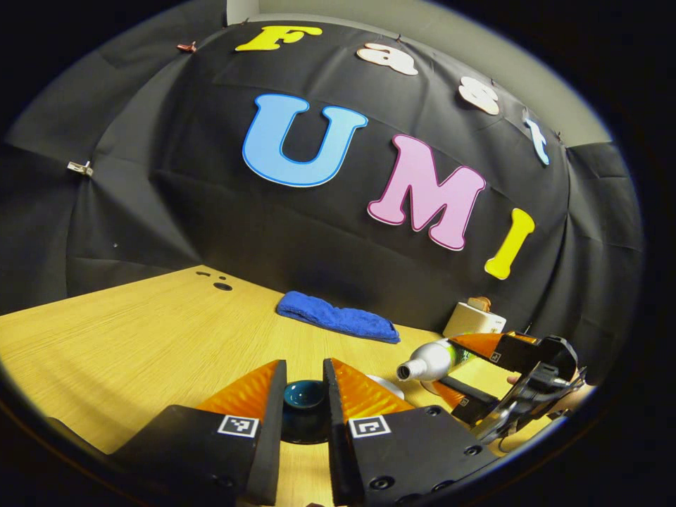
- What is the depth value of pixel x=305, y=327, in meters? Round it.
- 0.54 m
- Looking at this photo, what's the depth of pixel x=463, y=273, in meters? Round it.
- 0.77 m
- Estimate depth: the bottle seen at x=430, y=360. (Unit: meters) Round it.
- 0.24 m
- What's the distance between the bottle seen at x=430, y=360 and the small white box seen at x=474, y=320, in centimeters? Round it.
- 60 cm
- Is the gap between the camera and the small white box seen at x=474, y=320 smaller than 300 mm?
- no
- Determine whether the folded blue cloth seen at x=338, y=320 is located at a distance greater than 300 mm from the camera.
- yes
